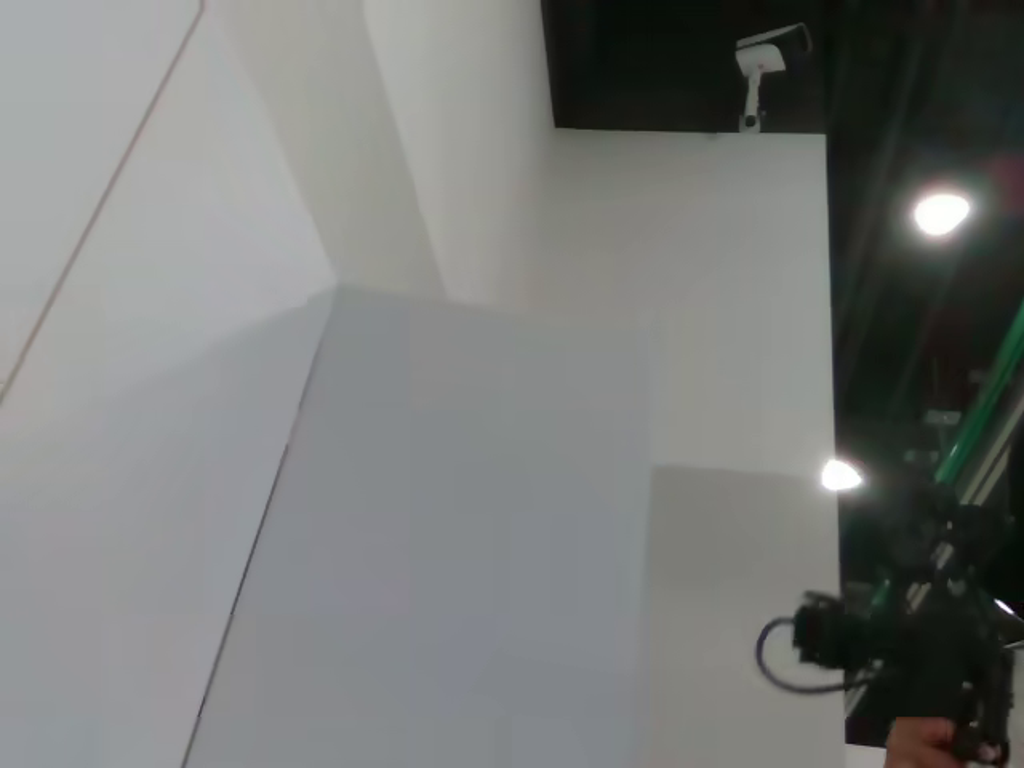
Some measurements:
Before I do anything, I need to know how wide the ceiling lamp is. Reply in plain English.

Something like 20 centimetres.

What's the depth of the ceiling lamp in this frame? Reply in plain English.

It's 361 centimetres away.

